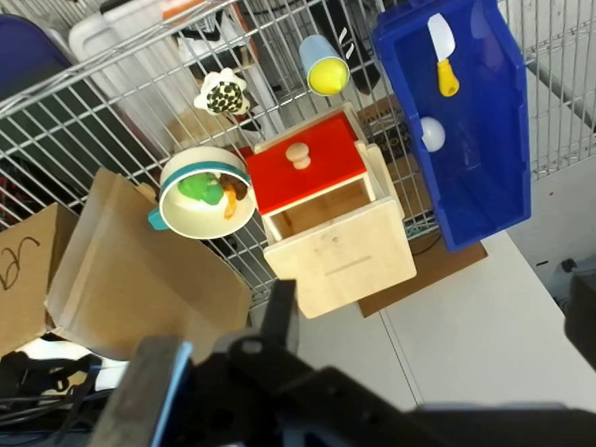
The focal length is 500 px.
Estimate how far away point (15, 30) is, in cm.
83.2
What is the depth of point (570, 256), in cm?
253.9
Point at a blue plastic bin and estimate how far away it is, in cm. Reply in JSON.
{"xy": [476, 170], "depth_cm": 78.0}
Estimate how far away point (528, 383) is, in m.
1.315
